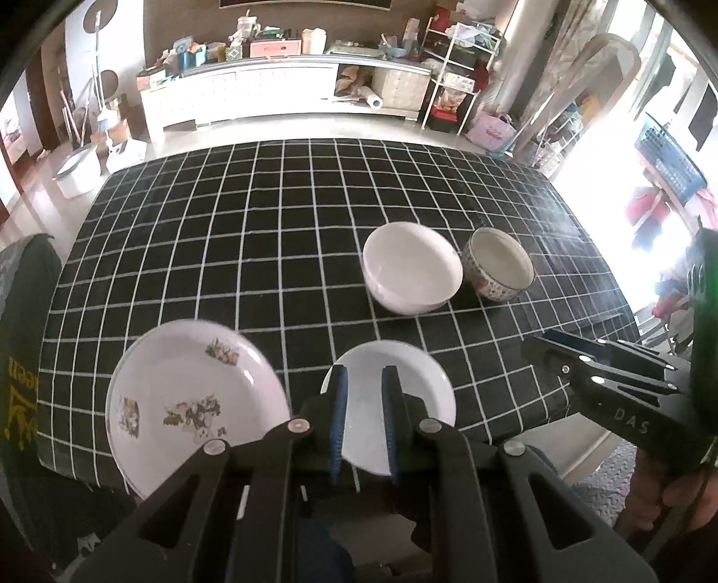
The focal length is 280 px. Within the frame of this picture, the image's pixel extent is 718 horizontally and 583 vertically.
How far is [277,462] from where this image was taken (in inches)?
2.44

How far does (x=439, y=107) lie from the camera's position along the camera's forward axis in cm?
145.4

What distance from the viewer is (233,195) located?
377 mm

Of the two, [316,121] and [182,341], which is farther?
[316,121]

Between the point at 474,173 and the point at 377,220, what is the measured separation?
318 mm

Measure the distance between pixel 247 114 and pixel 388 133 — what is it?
869 mm

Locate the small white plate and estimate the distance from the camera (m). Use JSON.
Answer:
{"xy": [430, 380], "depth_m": 0.241}

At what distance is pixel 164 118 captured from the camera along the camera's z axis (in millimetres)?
1048

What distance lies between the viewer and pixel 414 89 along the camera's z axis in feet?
4.51

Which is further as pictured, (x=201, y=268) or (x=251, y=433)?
(x=201, y=268)

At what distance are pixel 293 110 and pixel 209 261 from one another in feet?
4.94

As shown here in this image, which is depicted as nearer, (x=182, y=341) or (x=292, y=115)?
(x=182, y=341)

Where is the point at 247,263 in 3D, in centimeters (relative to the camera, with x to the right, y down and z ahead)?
(-14.4, -4.6, 32.2)

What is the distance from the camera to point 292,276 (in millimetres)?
324

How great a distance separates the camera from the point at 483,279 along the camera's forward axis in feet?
1.03

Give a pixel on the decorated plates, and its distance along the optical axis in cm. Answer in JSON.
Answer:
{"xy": [193, 399], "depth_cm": 21.0}

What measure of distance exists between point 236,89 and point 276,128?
363 mm

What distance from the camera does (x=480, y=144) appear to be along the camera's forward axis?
1.60m

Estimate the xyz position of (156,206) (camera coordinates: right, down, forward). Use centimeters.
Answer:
(-34.3, -15.7, 34.2)
